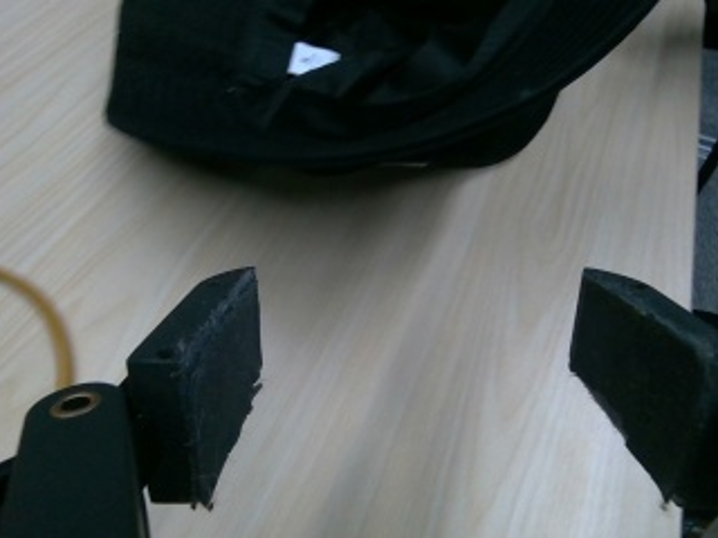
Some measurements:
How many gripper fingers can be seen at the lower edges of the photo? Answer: Two
Is the point at (254,458) at a shallower depth than the point at (66,101)? Answer: Yes.
The hat located at (382,68) is less than 21 cm from camera, true? Answer: No.
Between the point at (353,427) and the point at (631,99), how much farther out is the latter in centimeters? Answer: Roughly 11.3 cm.
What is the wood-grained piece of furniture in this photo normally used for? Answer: Putting things on
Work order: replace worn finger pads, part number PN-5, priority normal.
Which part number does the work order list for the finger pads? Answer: PN-5
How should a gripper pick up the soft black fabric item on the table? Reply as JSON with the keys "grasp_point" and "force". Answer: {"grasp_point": "edge of the brim", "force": "gentle"}
between the point at (640,214) and the point at (645,50) which is further from camera Answer: The point at (645,50).
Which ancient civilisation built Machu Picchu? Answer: The Inca
